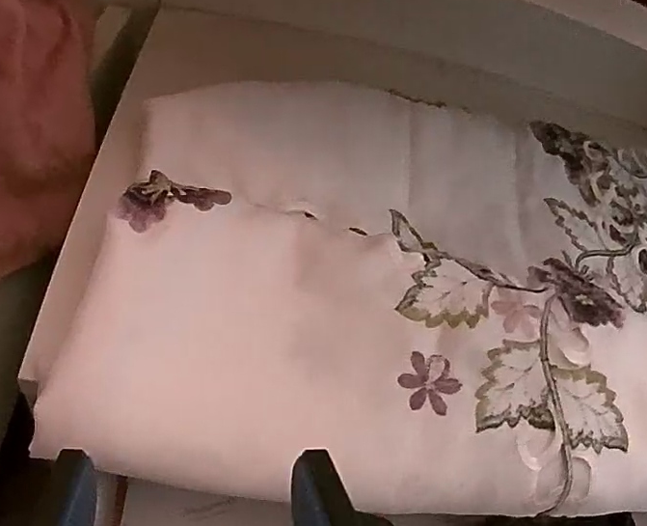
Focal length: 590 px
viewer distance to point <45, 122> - 28.2cm.
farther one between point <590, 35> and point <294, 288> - Point <590, 35>.
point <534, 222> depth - 36.7cm.
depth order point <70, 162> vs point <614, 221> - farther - Point <614, 221>.
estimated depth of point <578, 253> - 36.2cm.
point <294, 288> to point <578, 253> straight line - 20.6cm.
